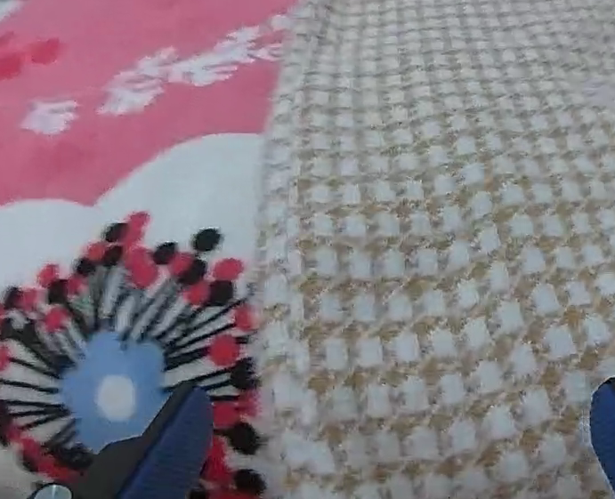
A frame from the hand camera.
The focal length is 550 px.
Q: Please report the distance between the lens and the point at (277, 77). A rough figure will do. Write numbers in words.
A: twenty-four centimetres
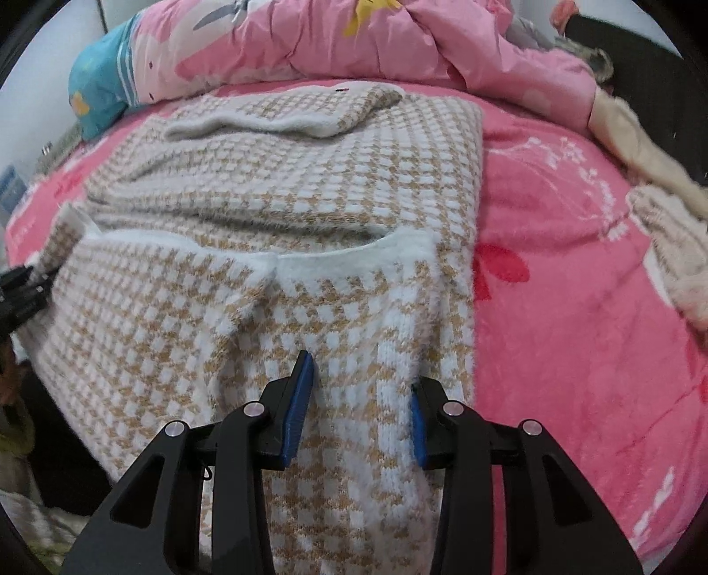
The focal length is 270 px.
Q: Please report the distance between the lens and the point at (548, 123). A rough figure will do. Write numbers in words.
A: twenty-eight centimetres
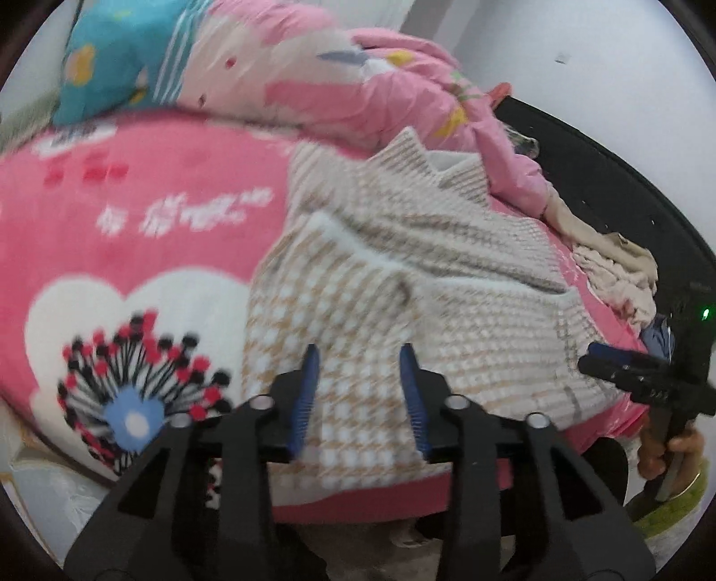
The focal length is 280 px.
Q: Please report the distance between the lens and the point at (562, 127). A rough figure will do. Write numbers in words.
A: eighty-six centimetres
